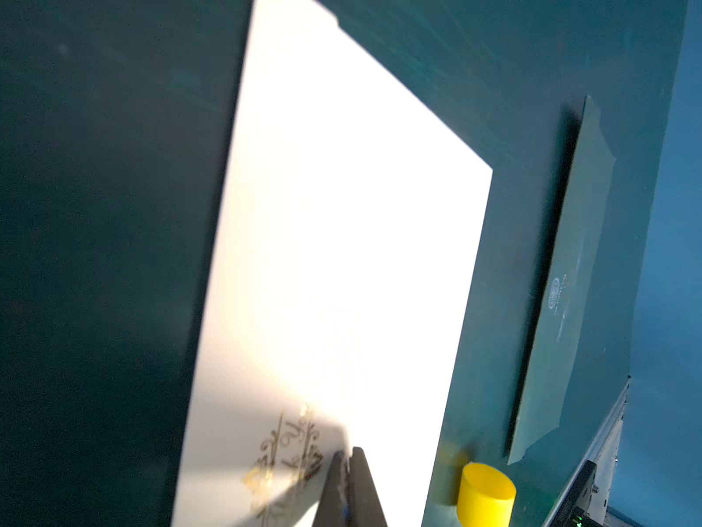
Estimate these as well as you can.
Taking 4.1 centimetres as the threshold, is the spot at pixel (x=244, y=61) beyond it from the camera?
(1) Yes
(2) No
1
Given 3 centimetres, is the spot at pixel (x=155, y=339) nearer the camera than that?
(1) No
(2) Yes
1
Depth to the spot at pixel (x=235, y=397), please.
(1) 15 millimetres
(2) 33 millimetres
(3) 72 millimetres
3
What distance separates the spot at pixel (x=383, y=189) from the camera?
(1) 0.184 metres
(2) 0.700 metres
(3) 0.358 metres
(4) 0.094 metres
4
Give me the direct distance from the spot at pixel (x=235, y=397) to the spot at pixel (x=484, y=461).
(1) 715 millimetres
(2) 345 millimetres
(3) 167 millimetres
3
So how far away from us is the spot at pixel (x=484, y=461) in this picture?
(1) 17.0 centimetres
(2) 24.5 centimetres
1
